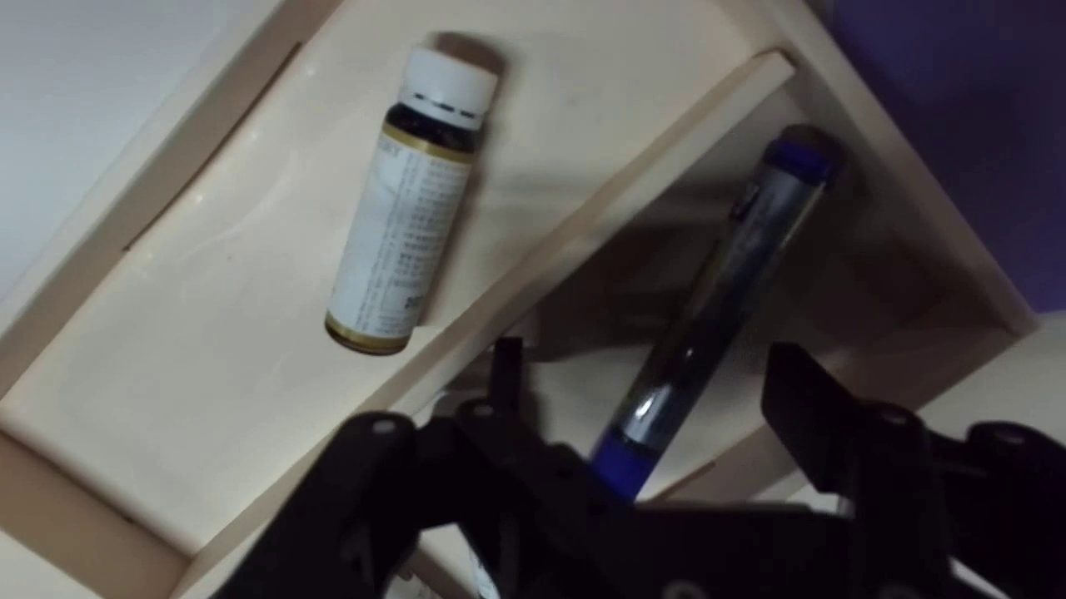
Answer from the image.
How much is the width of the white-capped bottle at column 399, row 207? 2.5 centimetres.
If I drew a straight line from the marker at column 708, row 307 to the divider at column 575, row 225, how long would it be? 4.2 centimetres.
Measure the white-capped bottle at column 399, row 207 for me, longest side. 7.8 centimetres.
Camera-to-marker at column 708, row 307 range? 16.5 centimetres.
